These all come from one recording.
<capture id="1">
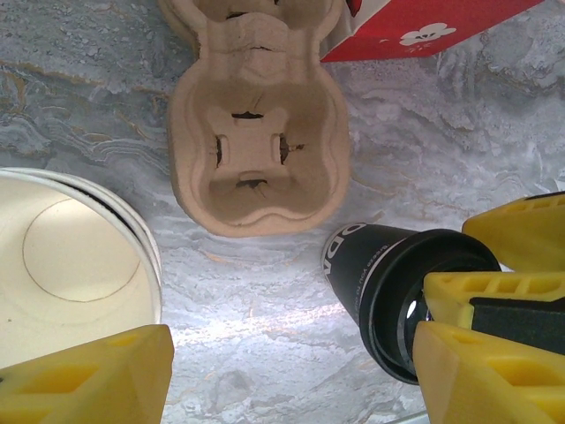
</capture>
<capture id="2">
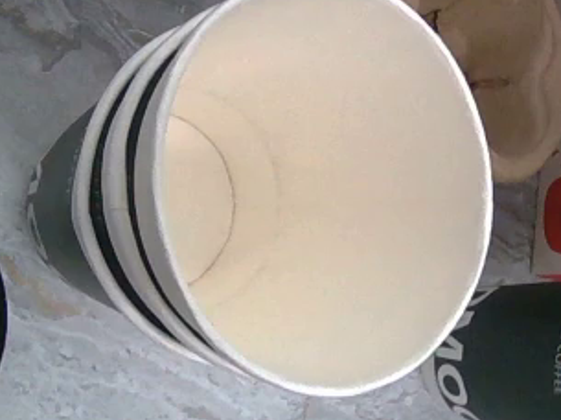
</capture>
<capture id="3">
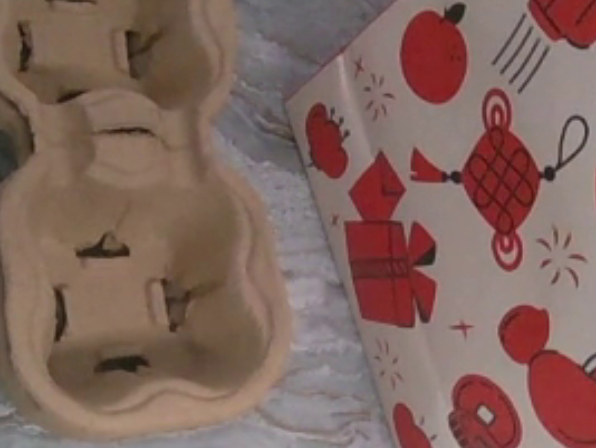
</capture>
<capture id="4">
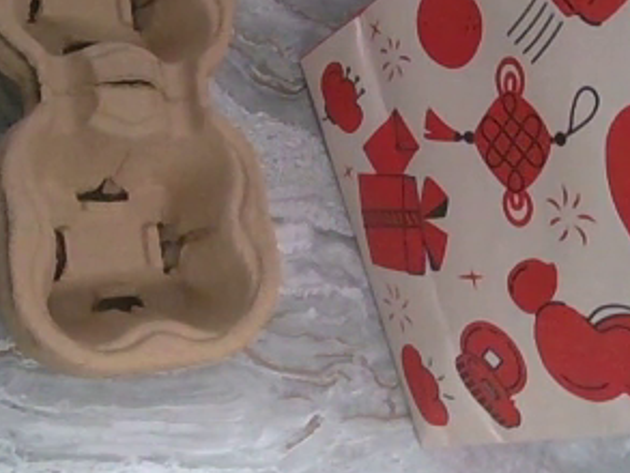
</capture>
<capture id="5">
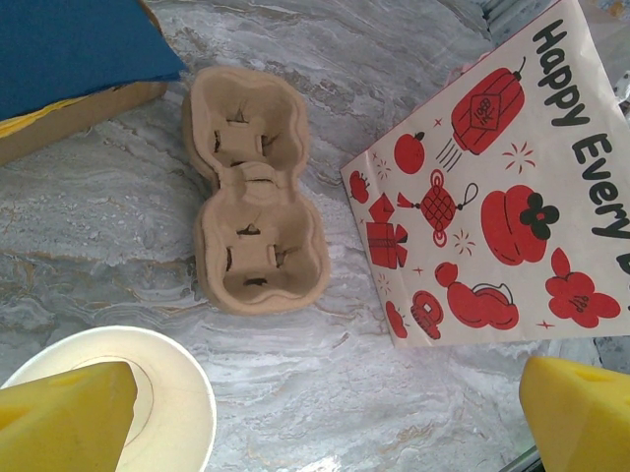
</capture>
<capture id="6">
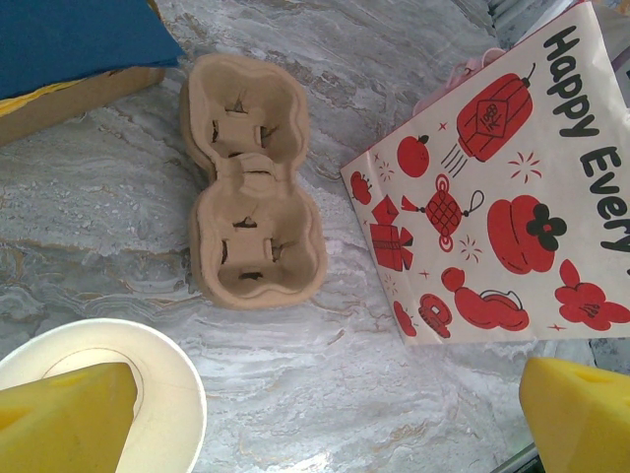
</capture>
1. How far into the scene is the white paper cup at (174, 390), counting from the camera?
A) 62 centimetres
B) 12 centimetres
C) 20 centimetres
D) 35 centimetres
C)
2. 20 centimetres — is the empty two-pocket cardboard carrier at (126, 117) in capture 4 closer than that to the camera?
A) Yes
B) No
B)
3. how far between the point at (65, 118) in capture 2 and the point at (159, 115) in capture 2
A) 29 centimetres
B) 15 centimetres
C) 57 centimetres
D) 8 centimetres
B)
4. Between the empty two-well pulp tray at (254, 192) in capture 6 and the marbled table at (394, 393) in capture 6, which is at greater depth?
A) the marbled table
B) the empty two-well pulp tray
A)
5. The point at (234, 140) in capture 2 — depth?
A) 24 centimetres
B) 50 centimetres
A)
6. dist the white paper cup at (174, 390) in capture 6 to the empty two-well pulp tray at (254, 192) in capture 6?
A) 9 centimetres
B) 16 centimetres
B)
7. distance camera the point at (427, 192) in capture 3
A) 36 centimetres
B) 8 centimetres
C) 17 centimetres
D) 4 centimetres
A)
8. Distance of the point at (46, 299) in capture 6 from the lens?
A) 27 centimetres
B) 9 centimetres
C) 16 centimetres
A)
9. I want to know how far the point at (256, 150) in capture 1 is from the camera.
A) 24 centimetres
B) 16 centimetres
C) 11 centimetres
A)
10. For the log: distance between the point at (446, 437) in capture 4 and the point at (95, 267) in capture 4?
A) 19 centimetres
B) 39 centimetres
A)
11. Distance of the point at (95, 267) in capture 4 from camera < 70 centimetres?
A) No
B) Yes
B)
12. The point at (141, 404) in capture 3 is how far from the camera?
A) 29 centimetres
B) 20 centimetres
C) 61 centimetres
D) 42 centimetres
A)
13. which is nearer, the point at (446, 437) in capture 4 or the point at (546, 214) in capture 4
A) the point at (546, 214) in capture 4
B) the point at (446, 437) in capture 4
A)
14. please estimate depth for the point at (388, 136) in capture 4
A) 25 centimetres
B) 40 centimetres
B)
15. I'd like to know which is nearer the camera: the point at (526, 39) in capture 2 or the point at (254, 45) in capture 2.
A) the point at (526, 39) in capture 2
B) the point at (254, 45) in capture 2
B)
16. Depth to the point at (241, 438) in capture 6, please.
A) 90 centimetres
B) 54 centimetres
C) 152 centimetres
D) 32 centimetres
D)
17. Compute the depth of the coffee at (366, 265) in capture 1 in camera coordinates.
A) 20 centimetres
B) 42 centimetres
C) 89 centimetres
A)
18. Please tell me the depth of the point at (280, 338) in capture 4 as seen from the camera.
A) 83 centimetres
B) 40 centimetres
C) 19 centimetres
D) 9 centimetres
B)
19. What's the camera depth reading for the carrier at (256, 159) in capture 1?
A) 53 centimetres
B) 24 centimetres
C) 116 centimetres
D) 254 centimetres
B)
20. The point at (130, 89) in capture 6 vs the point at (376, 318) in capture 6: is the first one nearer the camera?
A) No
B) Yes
B)
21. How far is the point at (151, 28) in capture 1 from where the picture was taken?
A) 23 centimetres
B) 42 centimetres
A)
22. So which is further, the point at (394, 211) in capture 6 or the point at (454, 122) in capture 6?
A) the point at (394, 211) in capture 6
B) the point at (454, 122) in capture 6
A)
